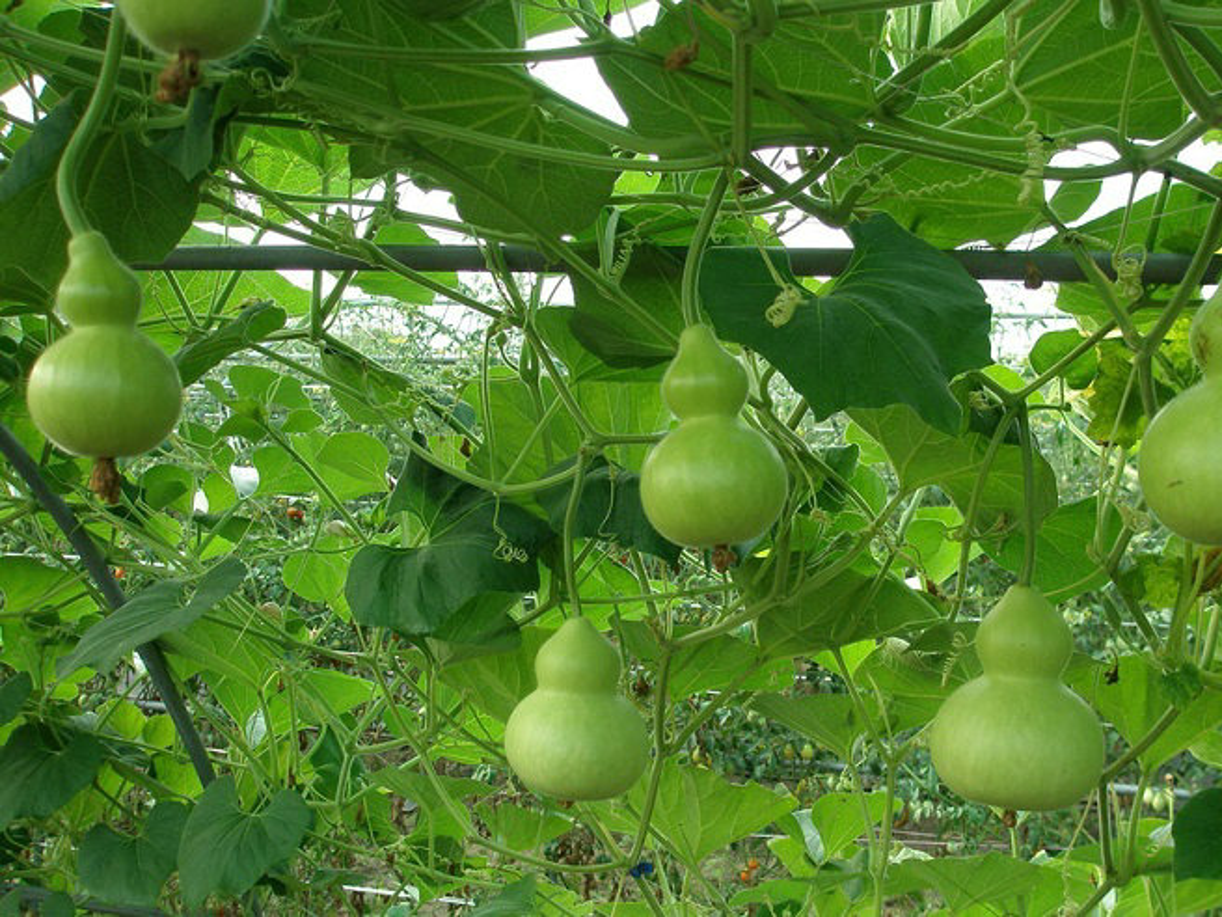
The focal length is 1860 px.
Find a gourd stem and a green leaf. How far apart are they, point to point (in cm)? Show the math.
Gourd stem: at (90, 129), depth ≈ 92.7 cm
Green leaf: at (859, 325), depth ≈ 116.6 cm
Difference across the image ≈ 40.5 cm
Depth difference = 116.6 - 92.7 = 23.9 cm
Total distance = √(difference across the image² + depth difference²) = √(40.5² + 23.9²) = 47.0 cm
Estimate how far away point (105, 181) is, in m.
1.285
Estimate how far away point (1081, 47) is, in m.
1.319
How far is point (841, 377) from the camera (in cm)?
113.5
